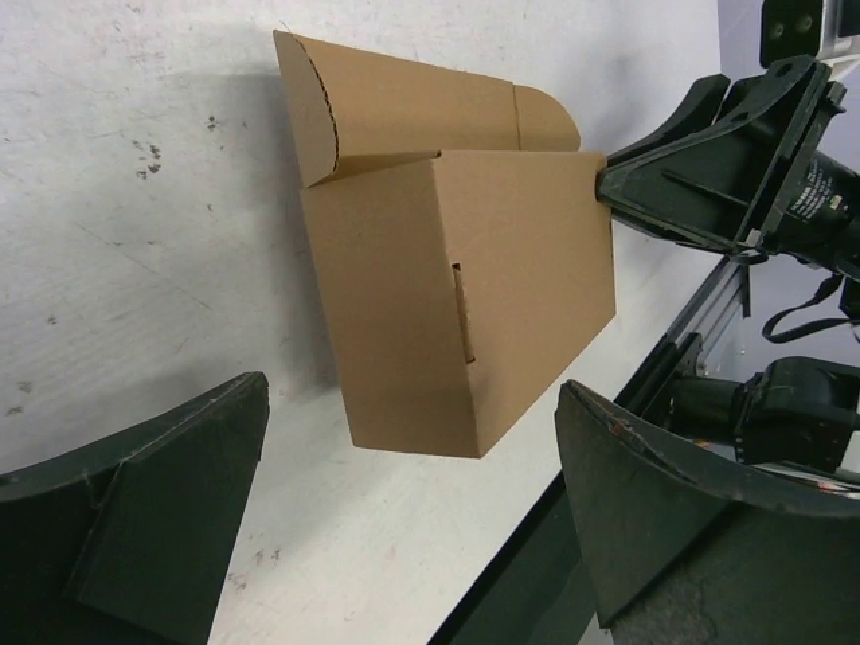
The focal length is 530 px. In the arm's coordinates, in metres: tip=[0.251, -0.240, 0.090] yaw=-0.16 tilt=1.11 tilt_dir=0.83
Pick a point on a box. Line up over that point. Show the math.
Box: pixel (458, 225)
Spot straight below the gripper: (271, 367)
Error right in the image ≈ 0.015 m
Error up in the image ≈ 0.047 m
Image right, in the arm's axes = (cos(yaw), sin(yaw)) = (cos(-0.16), sin(-0.16)) = (0.987, -0.159)
Image up, in the arm's axes = (-sin(yaw), cos(yaw)) = (0.159, 0.987)
Move = error right × image right + error up × image up = 0.015 × (0.987, -0.159) + 0.047 × (0.159, 0.987) = (0.022, 0.044) m
Goal = tip + move = (0.251, -0.240) + (0.022, 0.044) = (0.273, -0.196) m
Length of the move = √(0.022² + 0.044²) = 0.049 m
Lined up before the move (within 0.02 m)? 0.049 ≥ 0.02, so no
